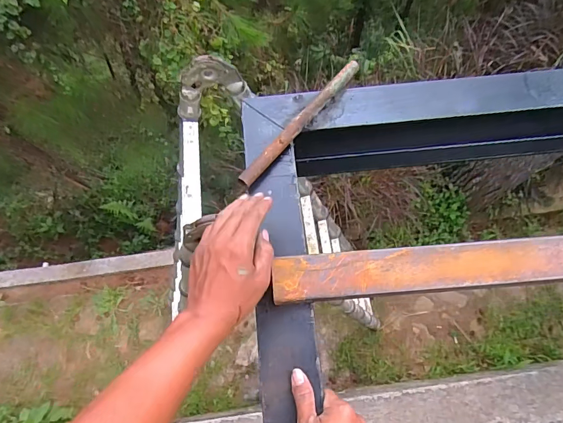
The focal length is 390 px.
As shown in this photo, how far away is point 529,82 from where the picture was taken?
658mm

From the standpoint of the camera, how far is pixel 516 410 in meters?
2.20

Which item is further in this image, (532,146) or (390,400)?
(390,400)

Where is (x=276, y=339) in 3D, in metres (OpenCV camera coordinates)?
(-0.007, 0.163, 0.506)

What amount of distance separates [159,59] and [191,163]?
1702mm

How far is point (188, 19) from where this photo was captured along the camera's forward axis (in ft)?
7.31

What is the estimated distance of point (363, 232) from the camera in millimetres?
2561

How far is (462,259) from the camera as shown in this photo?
1.672 ft

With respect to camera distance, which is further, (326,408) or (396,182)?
(396,182)

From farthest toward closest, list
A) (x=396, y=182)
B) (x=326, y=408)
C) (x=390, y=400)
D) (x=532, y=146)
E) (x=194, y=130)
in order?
(x=396, y=182) → (x=390, y=400) → (x=194, y=130) → (x=532, y=146) → (x=326, y=408)

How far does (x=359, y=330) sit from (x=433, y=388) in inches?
26.35

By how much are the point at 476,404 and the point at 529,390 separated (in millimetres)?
319

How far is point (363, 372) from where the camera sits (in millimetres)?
2719

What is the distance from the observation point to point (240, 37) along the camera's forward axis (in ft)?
8.27

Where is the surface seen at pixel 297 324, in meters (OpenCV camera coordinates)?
(0.021, 0.146, 0.510)

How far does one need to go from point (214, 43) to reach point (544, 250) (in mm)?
2447

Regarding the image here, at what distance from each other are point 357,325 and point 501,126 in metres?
2.22

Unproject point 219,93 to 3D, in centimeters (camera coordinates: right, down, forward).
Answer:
(-16.0, -30.3, 101.7)

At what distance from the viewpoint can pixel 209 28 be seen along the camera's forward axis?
2.47 metres

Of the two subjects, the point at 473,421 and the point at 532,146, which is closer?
the point at 532,146

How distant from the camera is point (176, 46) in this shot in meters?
2.33

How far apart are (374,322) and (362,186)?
947mm

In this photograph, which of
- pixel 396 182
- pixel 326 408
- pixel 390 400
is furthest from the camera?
pixel 396 182
